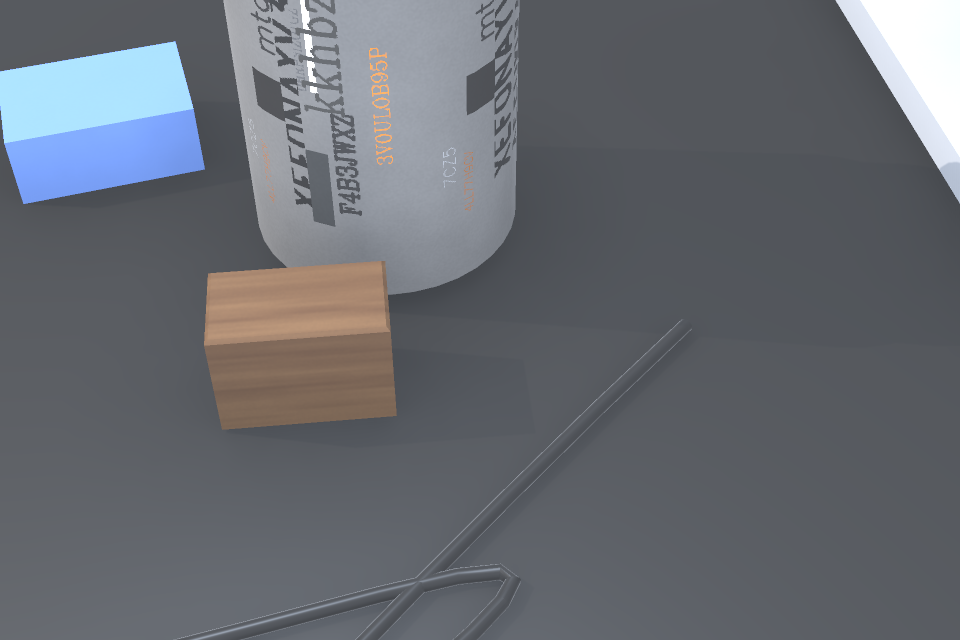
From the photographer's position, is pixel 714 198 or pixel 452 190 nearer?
pixel 452 190

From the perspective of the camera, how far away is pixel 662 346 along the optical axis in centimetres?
33.8

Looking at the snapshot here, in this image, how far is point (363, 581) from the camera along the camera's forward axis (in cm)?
29.4

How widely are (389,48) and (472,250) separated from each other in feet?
0.229

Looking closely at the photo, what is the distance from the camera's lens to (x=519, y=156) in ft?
1.298

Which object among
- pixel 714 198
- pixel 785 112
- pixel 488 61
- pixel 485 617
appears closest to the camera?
pixel 485 617

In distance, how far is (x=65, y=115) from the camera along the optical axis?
0.375 meters

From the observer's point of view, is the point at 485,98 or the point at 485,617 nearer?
the point at 485,617

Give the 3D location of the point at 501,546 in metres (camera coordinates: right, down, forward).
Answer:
(0.005, 0.050, 0.300)

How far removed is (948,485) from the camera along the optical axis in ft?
1.022

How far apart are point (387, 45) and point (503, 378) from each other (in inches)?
3.46

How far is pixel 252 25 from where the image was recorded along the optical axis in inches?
11.89

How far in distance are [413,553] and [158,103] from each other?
15.5 centimetres

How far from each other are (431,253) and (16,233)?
119 millimetres

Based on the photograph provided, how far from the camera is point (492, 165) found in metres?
0.336

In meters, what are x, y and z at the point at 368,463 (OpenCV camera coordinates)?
(-0.026, 0.033, 0.317)

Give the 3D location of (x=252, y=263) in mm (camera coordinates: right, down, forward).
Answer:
(-61, -15, 364)

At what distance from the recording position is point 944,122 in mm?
388

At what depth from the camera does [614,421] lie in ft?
1.067

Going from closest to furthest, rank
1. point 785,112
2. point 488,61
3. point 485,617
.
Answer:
point 485,617
point 488,61
point 785,112

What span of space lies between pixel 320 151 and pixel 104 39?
0.156 meters

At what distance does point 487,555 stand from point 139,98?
6.67 inches
